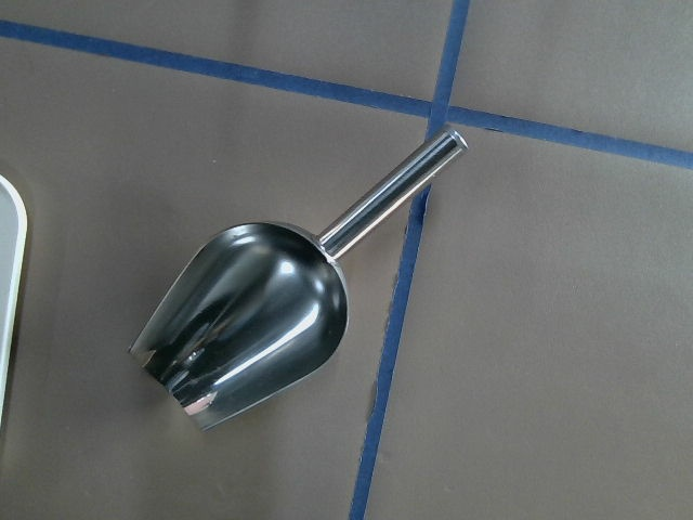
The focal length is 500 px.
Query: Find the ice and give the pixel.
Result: No ice in view, so I can't say.
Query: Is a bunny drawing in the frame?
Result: No.
